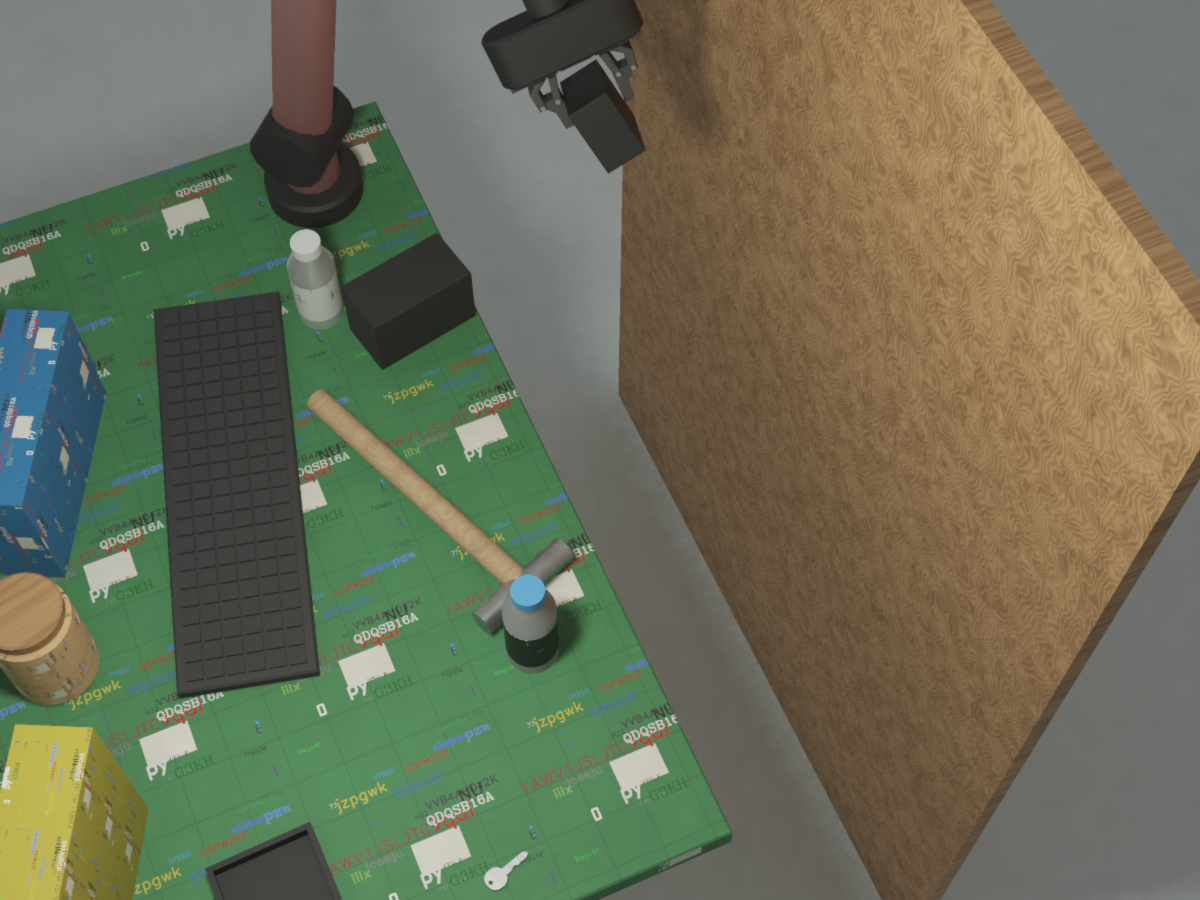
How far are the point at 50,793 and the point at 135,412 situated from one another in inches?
20.12

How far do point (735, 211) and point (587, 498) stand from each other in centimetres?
84.6

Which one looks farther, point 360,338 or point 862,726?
point 862,726

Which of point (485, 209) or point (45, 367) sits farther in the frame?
point (485, 209)

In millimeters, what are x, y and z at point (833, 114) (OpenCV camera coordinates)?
(211, -303, 1578)

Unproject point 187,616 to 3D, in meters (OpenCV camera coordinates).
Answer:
(-0.386, 0.156, 1.637)

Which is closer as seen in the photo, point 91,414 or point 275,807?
point 275,807

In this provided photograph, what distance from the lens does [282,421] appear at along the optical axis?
174.7 centimetres

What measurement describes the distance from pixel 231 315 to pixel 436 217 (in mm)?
1179

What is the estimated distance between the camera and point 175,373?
1.77 meters

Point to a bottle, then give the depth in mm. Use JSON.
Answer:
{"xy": [314, 281], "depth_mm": 1746}

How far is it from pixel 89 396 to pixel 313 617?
0.32 metres

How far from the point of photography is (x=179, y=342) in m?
1.79

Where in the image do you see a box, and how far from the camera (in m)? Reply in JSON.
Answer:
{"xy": [409, 300], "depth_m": 1.742}

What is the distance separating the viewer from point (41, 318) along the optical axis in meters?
1.65

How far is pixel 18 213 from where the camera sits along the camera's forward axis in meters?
2.96

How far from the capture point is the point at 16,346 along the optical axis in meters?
1.63

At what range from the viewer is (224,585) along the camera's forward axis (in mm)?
1653

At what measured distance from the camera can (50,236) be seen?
1878 mm
